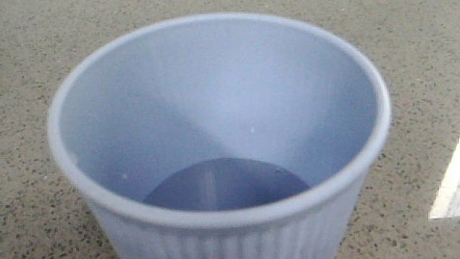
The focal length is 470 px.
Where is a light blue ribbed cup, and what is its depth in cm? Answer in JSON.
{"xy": [188, 90], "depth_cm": 15.6}
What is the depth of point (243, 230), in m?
0.093
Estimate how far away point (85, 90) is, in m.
0.126
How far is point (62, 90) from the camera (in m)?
0.121
